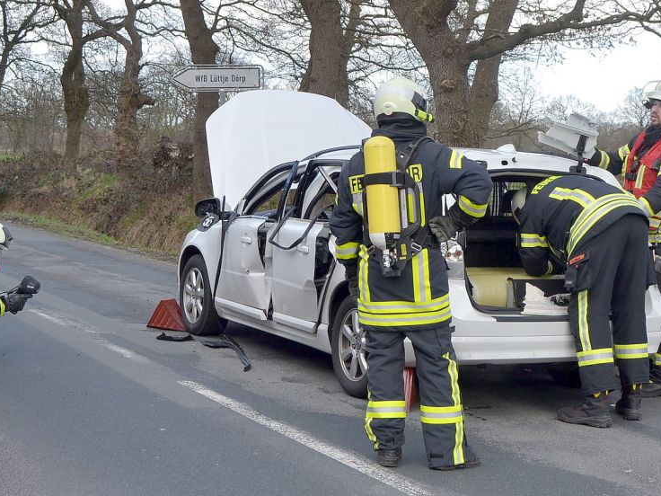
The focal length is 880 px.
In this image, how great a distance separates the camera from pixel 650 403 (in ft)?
21.1

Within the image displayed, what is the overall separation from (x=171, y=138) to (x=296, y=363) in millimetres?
16076

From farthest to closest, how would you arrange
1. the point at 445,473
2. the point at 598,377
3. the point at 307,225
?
the point at 307,225 > the point at 598,377 > the point at 445,473

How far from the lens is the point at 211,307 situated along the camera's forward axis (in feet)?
26.4

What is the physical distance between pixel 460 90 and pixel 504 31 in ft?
4.08

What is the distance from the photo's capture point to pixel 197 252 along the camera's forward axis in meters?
8.40

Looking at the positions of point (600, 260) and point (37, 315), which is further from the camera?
point (37, 315)

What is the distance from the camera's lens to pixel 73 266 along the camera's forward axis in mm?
13128

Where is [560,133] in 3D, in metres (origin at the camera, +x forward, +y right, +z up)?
(6.40, 1.66, 0.82)

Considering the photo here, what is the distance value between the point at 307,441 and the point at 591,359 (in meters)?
1.86

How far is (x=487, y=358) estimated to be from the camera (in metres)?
5.48

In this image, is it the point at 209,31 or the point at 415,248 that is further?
the point at 209,31

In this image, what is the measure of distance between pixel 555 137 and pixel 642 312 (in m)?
1.44

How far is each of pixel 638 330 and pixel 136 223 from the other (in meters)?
14.9

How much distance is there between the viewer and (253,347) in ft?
25.9

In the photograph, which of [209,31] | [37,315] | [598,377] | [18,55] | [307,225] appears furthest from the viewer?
[18,55]

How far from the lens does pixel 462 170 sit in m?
4.72

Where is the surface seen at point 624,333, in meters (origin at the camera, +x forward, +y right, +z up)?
(5.73, 1.89, -0.55)

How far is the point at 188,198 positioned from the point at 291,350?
11486 mm

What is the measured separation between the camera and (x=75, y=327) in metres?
8.41

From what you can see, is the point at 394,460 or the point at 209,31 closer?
the point at 394,460

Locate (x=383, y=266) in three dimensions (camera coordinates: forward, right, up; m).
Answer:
(4.64, 0.28, -0.10)

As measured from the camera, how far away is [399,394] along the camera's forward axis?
4.73 meters
